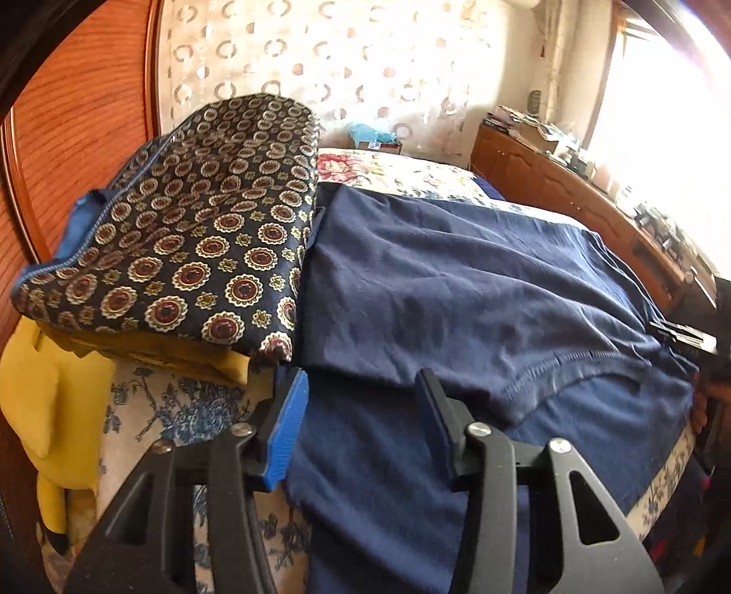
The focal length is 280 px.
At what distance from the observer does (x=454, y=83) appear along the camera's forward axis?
147.2cm

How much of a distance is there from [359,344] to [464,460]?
9.3cm

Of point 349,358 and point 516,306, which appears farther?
point 516,306

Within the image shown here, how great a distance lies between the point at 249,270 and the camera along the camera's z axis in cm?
11.0

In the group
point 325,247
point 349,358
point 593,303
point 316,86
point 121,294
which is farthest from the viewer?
point 316,86

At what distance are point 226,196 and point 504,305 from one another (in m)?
0.204

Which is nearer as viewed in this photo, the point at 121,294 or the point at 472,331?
the point at 121,294

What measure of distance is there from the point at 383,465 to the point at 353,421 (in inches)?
1.05

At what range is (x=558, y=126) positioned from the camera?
1.366 metres

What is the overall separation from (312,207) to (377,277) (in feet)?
0.208

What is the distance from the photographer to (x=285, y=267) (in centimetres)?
12.3

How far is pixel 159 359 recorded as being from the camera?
0.118 metres

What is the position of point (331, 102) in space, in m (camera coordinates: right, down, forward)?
(-0.211, -1.354, 1.520)

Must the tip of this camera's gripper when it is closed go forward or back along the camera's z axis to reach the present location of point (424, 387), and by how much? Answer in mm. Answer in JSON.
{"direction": "back", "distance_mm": 34}

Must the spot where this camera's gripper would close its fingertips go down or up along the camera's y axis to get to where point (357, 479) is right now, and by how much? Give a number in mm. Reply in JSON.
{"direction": "down", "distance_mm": 43}

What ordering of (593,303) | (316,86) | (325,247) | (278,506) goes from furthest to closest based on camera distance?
(316,86)
(593,303)
(325,247)
(278,506)

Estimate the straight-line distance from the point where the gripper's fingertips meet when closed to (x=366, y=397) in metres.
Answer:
0.017

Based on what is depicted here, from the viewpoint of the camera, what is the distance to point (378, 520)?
0.092 metres

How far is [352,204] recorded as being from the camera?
0.800ft

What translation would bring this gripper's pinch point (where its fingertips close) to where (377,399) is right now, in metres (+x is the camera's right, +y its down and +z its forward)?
(0.008, 0.014, 0.009)

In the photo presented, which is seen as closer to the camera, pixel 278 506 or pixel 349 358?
pixel 278 506

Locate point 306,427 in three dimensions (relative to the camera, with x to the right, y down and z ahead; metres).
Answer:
(-0.027, 0.060, 0.125)

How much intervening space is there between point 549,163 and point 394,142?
3.374 feet

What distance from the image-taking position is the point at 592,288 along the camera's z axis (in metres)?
0.239

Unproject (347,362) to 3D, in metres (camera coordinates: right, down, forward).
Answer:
(-0.008, 0.030, 0.143)

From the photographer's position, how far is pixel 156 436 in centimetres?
10.6

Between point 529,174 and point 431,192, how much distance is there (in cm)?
98.2
